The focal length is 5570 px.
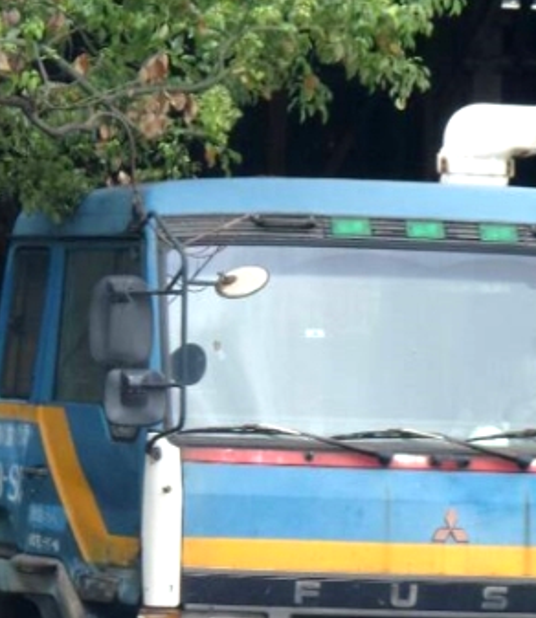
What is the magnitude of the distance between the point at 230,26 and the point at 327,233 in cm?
309

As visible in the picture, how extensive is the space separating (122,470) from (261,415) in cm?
59

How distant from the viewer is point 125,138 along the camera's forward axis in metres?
23.8

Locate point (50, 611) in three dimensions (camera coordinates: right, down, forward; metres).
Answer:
(-0.82, 1.14, 20.87)

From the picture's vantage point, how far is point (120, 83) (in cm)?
2388

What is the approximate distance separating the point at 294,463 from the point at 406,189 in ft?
5.08

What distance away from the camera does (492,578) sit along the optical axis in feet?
65.2

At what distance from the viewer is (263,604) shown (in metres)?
19.5

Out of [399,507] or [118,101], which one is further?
[118,101]

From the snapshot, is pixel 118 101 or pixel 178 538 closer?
pixel 178 538

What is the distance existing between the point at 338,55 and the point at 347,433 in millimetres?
3968

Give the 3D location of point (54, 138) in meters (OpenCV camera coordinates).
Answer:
(-0.89, -0.71, 23.21)

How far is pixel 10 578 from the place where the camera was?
21.5m

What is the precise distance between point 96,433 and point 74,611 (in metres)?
0.66

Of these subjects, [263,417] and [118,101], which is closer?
[263,417]

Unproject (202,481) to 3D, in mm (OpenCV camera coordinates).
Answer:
(-227, 602, 19444)

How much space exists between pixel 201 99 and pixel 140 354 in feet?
15.2

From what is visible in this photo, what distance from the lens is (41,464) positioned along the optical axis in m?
21.3

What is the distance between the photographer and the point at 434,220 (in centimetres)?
2055

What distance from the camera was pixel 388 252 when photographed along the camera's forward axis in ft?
67.0

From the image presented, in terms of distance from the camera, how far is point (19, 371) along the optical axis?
72.3 ft
